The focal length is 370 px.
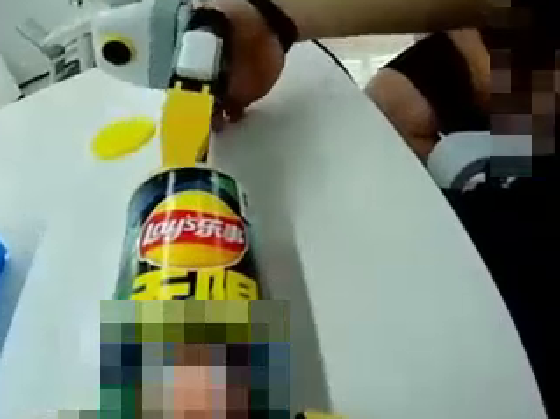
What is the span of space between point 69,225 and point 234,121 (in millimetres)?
175

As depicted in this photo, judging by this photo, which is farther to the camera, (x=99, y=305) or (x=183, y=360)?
(x=99, y=305)

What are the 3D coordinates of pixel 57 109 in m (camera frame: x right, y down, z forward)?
(-0.345, -0.170, 0.496)

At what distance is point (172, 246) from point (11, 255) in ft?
0.721

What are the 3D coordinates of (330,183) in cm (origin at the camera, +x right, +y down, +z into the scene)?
(3.6, -1.8, 25.5)

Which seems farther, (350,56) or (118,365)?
(350,56)

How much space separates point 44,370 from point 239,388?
14.8 centimetres

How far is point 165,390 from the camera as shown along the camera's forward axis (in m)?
0.084

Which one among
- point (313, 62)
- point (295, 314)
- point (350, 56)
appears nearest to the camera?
point (295, 314)

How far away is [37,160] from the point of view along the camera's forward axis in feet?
1.217

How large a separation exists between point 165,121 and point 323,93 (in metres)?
0.218

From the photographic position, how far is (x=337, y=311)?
0.180 metres

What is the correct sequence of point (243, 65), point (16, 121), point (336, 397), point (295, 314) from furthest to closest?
point (16, 121) > point (243, 65) > point (295, 314) > point (336, 397)

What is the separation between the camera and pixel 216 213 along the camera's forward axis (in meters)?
0.142

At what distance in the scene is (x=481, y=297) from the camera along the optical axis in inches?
6.78

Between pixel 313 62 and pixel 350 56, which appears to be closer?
pixel 313 62

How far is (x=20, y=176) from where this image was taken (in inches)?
13.79

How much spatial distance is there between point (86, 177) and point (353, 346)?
281 millimetres

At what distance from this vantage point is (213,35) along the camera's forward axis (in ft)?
0.667

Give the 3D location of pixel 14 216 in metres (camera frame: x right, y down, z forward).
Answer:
(-0.253, 0.002, 0.289)

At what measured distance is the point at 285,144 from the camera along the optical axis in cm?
29.8

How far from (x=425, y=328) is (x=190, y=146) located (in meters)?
0.149

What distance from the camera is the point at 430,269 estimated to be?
191 millimetres
